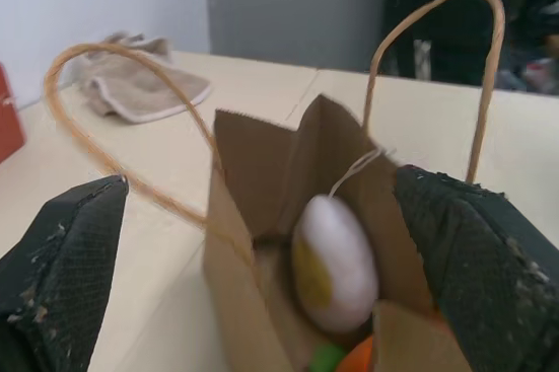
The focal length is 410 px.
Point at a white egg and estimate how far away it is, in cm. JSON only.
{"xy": [334, 272], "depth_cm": 25.0}
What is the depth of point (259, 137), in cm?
26.2
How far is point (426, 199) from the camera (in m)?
0.086
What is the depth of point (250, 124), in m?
0.256
